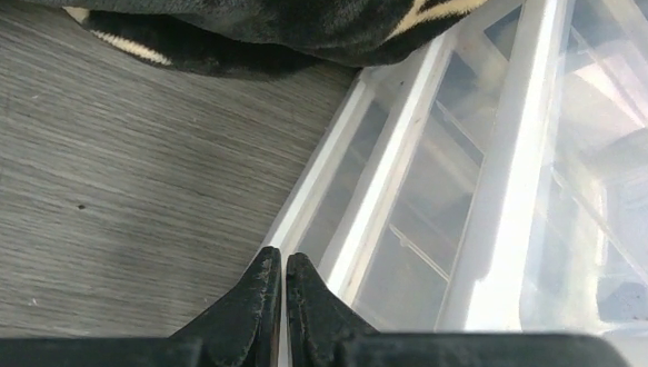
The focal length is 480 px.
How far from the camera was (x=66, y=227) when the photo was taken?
7.24 inches

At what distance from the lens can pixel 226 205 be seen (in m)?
0.234

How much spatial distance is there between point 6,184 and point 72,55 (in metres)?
0.068

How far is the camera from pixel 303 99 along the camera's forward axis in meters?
0.292

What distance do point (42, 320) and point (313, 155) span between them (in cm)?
16.0

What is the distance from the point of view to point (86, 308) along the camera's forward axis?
17.9 centimetres

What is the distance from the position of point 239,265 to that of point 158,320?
4.8 cm

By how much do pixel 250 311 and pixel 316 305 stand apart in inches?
0.53

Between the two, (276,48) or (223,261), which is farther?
(276,48)

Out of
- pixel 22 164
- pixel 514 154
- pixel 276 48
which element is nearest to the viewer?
pixel 514 154

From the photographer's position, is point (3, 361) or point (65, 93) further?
point (65, 93)

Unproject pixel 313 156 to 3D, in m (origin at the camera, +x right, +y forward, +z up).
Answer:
(-0.006, 0.275, 0.015)

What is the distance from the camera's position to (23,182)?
17.9cm

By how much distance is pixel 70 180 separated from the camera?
191 mm

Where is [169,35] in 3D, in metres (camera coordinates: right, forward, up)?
(-0.074, 0.228, 0.071)

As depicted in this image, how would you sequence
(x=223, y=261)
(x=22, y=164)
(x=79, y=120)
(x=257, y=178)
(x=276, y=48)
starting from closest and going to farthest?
(x=22, y=164), (x=79, y=120), (x=223, y=261), (x=257, y=178), (x=276, y=48)

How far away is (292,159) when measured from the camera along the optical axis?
27.1 centimetres

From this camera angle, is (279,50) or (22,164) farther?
(279,50)

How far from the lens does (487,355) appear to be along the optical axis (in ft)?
0.110

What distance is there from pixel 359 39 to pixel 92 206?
13.9 centimetres

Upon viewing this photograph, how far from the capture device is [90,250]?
0.187 m

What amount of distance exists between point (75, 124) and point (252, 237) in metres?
0.096

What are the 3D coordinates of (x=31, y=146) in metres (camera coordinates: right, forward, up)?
(-0.118, 0.186, 0.015)
